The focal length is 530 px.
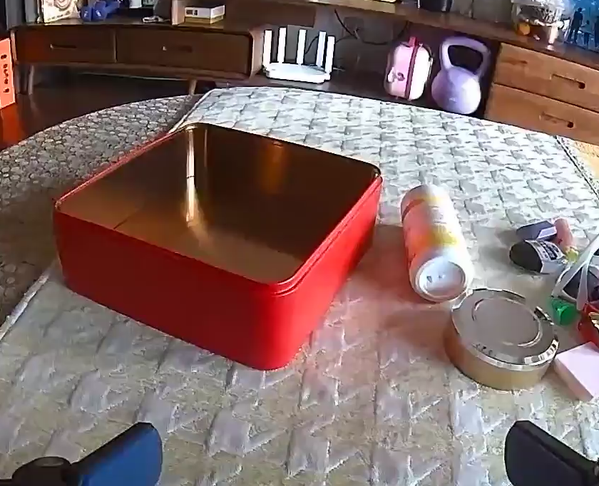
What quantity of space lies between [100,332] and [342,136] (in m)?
0.396

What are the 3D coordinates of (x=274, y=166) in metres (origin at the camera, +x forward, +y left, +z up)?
(0.449, 0.021, 0.065)

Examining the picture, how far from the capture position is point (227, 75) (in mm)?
1899

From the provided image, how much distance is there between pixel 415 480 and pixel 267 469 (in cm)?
7.6

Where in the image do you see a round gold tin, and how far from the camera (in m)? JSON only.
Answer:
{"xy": [503, 338], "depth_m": 0.313}

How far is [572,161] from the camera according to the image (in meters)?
0.654

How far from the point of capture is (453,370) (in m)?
0.317

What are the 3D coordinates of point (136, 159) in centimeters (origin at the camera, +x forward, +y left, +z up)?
(41.2, 13.0, 6.9)

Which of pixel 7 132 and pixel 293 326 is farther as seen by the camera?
pixel 7 132

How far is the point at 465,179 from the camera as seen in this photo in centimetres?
56.1

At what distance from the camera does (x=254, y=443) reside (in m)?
0.264

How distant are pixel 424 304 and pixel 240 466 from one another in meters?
0.183

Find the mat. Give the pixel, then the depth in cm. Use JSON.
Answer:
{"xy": [376, 431], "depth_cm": 27.5}

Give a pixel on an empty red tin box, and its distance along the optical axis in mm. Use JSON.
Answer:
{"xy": [227, 246], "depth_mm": 413}

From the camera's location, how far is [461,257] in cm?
35.4

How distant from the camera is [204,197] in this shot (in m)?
0.475

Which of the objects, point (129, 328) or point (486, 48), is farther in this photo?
point (486, 48)

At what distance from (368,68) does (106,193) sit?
5.912 feet

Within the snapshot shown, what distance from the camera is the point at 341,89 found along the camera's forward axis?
1.853 meters

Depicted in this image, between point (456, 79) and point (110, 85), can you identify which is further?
point (110, 85)
